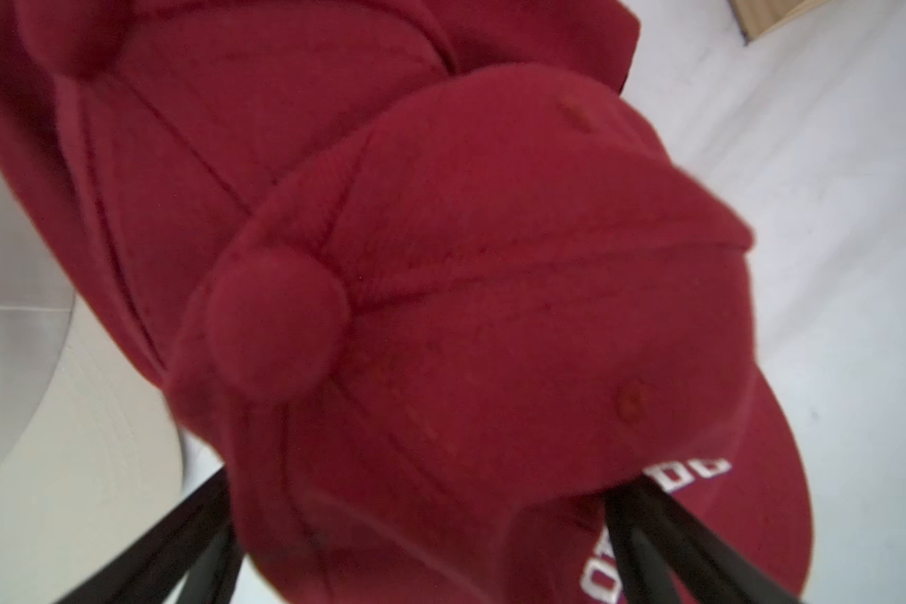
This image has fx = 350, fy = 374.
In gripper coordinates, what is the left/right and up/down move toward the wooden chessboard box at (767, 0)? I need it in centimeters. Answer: Right by 12.7 centimeters and up by 11.6 centimeters.
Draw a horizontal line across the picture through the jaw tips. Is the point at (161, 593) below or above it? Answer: Below.
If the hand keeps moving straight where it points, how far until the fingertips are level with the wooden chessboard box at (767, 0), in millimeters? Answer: About 99 millimeters.
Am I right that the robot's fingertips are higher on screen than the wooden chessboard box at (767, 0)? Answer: No.
